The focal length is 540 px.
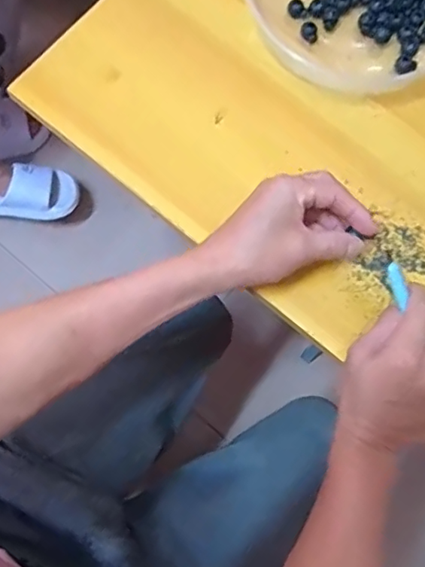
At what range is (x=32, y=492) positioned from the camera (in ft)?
1.50

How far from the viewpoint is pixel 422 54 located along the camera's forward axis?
0.54 meters

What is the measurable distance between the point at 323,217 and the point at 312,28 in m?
0.20

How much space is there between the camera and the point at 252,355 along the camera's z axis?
0.94 metres

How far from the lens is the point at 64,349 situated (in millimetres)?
380

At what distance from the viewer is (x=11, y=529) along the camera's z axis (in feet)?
1.43

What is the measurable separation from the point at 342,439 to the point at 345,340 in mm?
87

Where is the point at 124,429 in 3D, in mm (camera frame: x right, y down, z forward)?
(-94, 156, 561)

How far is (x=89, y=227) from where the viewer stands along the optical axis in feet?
3.65

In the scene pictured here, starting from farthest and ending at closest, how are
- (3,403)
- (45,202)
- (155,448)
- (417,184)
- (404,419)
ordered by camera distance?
(45,202) → (155,448) → (417,184) → (404,419) → (3,403)

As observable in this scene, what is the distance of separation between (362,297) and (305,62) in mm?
225

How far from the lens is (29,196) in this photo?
91.6cm

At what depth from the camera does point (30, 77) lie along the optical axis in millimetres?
512

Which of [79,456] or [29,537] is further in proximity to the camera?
[79,456]

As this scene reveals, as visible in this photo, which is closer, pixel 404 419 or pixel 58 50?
pixel 404 419

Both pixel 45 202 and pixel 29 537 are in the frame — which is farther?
pixel 45 202

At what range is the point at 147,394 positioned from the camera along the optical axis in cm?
59.3

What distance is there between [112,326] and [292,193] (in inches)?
6.59

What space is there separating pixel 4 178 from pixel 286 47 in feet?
1.89

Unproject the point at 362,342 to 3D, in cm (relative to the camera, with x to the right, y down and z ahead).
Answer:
(12.1, 4.8, 44.0)

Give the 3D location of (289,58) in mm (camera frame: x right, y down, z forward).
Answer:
(70, -204, 520)

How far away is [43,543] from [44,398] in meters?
0.15

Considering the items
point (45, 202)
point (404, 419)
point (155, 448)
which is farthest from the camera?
point (45, 202)
